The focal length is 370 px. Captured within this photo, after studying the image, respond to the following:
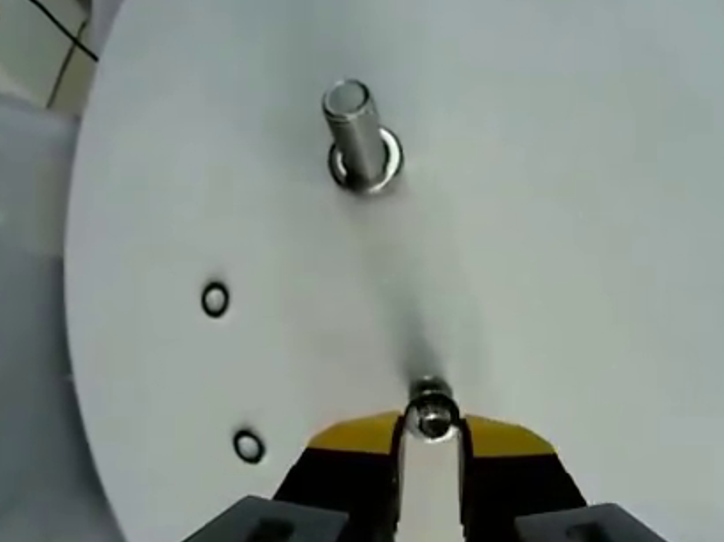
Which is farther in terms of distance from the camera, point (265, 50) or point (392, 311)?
point (265, 50)

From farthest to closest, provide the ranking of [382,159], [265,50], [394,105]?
[265,50] > [394,105] > [382,159]

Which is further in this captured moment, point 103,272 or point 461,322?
point 103,272

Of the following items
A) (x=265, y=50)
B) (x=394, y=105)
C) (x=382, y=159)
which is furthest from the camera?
(x=265, y=50)

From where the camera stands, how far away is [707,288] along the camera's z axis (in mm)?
143

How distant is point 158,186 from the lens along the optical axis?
8.20 inches

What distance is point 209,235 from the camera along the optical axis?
0.19m

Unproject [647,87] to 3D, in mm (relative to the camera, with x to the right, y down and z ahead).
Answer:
(181, -120, 169)

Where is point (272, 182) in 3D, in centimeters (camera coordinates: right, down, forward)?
(-4.8, -4.6, 19.3)

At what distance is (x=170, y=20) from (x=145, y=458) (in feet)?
1.11

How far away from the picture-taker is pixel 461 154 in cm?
17.9

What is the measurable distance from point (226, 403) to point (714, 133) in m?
0.34

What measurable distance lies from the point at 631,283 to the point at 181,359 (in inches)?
9.43

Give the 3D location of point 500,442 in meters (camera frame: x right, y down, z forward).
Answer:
(0.034, 0.045, 0.085)

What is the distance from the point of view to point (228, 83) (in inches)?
8.44

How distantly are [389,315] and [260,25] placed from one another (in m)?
0.22

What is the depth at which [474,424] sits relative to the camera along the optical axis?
97 mm

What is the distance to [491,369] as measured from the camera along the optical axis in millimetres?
159

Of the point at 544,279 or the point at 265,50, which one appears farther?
the point at 265,50

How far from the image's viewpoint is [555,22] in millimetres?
187

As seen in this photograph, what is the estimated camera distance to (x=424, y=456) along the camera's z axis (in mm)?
156

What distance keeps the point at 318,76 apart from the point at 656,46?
244mm

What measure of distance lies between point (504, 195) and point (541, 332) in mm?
69
